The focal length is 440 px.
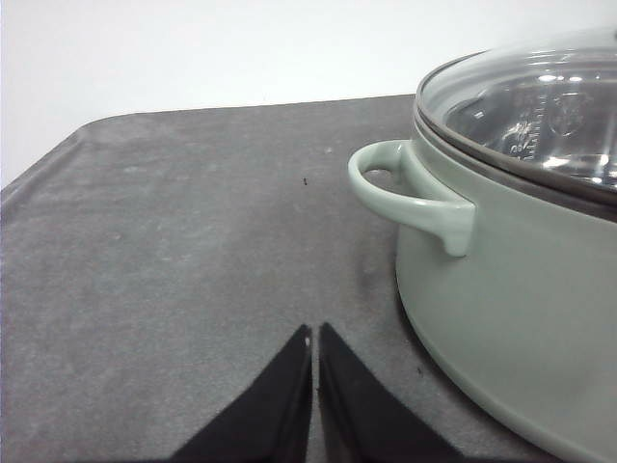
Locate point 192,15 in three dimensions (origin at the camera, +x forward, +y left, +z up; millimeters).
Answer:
(652, 190, 318)

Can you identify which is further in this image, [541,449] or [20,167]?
[20,167]

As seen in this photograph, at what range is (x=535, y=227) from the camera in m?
0.150

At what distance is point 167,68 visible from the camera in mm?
691

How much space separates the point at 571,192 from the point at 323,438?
16.7 cm

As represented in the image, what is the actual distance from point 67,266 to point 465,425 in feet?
1.087

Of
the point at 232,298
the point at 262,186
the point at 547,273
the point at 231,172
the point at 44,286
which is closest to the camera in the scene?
the point at 547,273

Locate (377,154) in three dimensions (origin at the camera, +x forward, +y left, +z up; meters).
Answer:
(0.226, -0.029, 0.039)

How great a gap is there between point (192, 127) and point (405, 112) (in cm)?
32.2

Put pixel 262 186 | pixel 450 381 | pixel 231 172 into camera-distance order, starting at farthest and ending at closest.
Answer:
pixel 231 172 → pixel 262 186 → pixel 450 381

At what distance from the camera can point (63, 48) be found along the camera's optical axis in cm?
67.0

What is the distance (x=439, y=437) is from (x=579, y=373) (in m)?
0.113

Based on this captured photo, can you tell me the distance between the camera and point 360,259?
0.354 m

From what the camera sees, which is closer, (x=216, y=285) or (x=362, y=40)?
(x=216, y=285)

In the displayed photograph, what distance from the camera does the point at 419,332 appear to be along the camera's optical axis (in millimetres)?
239

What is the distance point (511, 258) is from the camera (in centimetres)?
16.2

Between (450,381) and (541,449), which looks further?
(450,381)

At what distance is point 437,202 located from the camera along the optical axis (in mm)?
174

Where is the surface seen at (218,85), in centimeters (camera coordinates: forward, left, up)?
(70.6, 16.5, 23.4)

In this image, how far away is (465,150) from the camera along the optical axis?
173 mm

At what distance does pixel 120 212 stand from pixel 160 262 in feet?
0.373

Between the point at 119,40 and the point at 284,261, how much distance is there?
0.520 metres

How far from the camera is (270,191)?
0.467m
